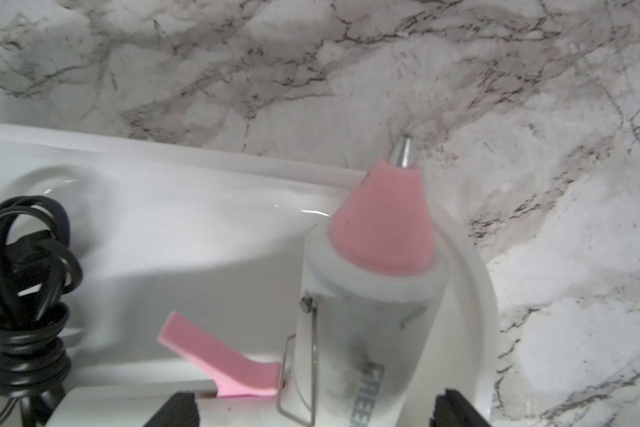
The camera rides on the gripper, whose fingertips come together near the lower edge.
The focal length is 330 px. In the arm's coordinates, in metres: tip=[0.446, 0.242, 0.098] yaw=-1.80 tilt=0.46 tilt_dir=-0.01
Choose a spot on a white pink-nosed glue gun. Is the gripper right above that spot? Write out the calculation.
White pink-nosed glue gun: at (299, 421)
Spot straight below the gripper: (320, 400)
Offset right in the image ~ -0.008 m
Offset up in the image ~ -0.011 m
Image right, in the arm's axes = (cos(yaw), sin(yaw)) = (cos(-1.80), sin(-1.80)) = (-0.227, -0.974)
Image up, in the arm's axes = (-sin(yaw), cos(yaw)) = (0.974, -0.227)
Move = offset right * image right + offset up * image up = -0.008 * (-0.227, -0.974) + (-0.011) * (0.974, -0.227) = (-0.009, 0.010) m
Goal = tip + move = (0.446, 0.242) + (-0.009, 0.010) = (0.437, 0.252) m
Length of the move = sqrt((-0.009)**2 + 0.010**2) = 0.013 m
Lined up (within 0.02 m)? 0.013 < 0.02, so yes
